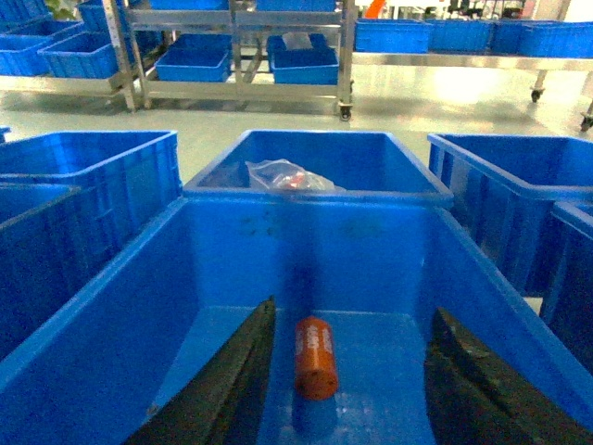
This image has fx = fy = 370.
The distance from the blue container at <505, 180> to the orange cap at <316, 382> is 37.7 centimetres.
